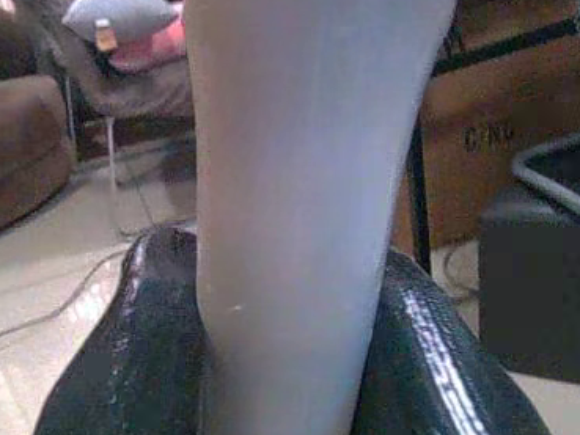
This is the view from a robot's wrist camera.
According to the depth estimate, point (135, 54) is 1400 millimeters from the camera.
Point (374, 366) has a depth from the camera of 73 millimeters.
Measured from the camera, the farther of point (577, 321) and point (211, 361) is point (577, 321).
